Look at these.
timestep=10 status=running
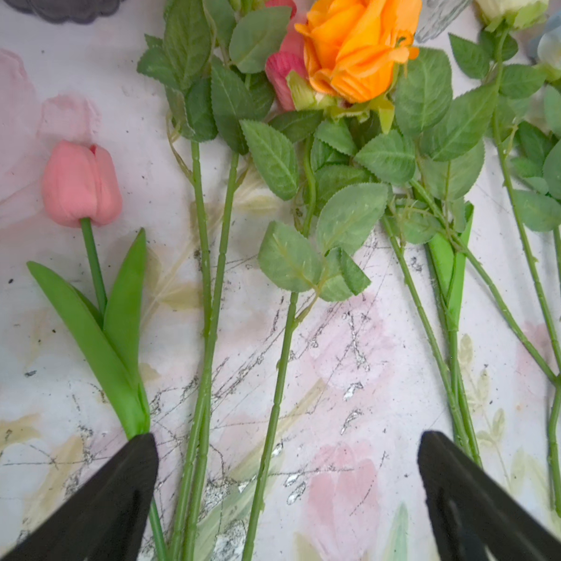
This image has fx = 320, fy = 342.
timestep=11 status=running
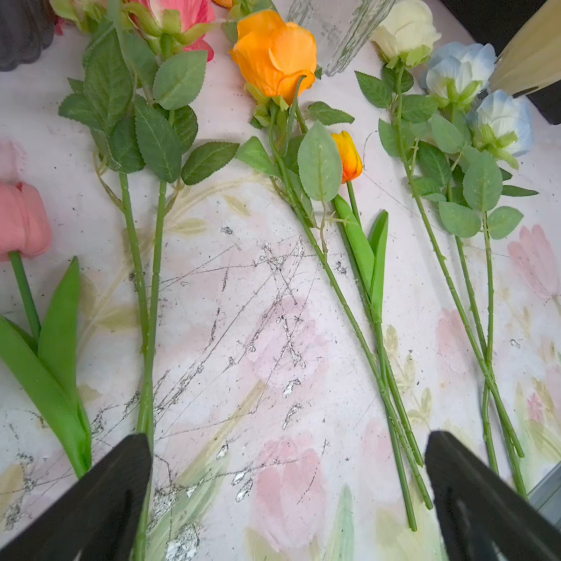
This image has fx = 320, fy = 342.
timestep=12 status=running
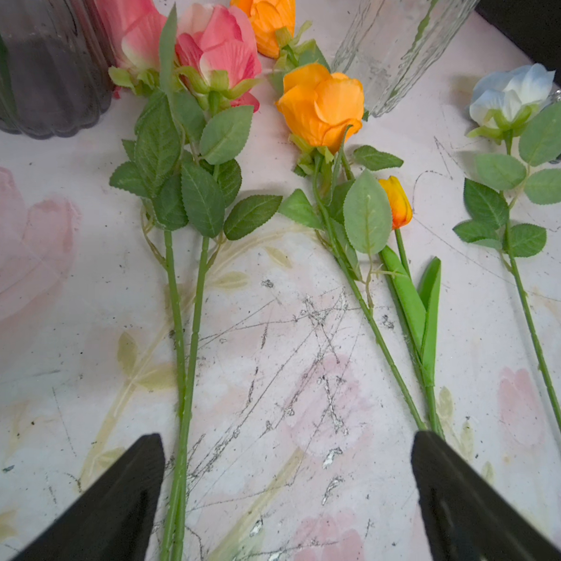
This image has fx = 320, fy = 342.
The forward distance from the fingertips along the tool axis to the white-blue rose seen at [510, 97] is 30.7 centimeters.
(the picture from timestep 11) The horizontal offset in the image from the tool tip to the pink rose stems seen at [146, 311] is 9.7 centimeters to the left.
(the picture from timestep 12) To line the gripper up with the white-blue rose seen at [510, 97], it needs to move 23.2 centimeters to the right.
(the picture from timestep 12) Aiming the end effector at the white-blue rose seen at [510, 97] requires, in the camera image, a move up.
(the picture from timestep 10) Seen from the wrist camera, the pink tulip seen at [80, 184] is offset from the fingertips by 10.6 centimeters to the left.
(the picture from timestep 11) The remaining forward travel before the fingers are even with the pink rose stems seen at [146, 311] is 12.0 centimeters.
